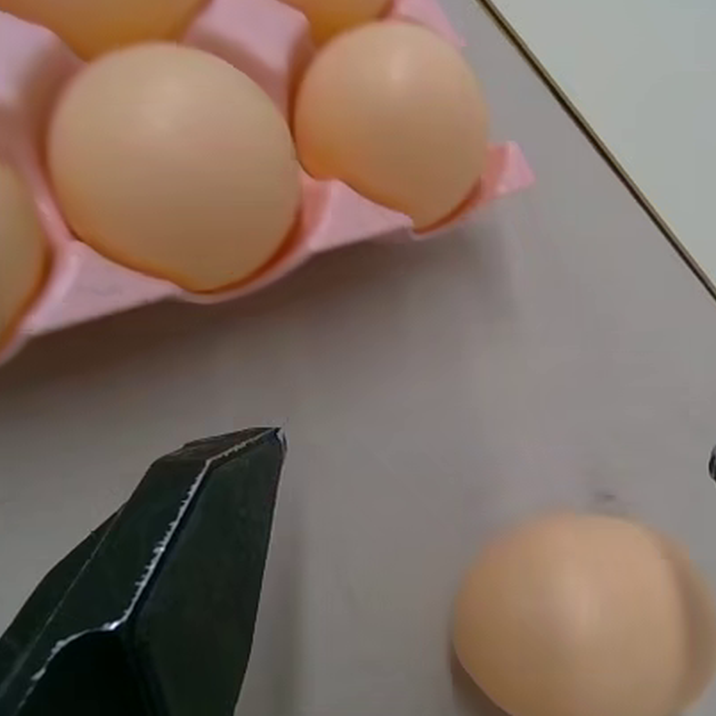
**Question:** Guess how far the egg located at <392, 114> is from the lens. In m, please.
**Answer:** It's about 0.135 metres away.

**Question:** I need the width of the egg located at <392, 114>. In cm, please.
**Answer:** Probably around 3.8 centimetres.

